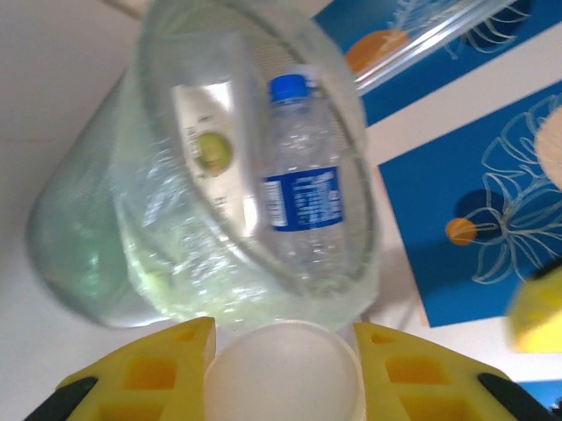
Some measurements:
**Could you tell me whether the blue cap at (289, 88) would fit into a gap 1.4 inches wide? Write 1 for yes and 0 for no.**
1

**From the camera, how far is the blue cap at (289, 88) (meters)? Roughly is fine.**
0.25 meters

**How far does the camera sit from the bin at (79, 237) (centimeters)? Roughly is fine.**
31 centimeters

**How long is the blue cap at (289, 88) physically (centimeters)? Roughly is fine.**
3 centimeters

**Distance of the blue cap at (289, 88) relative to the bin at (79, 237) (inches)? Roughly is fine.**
9 inches

